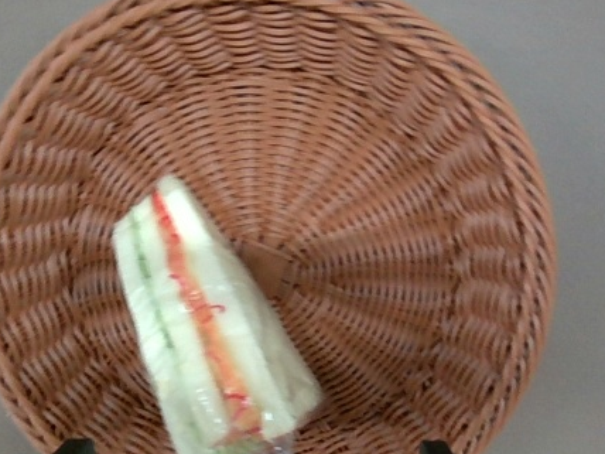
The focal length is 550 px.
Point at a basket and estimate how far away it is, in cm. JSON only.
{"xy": [412, 181], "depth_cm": 30.0}
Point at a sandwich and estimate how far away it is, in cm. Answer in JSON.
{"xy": [211, 348], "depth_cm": 22.9}
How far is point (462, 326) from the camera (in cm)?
30.6
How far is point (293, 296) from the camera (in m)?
0.312
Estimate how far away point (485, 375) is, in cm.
28.6
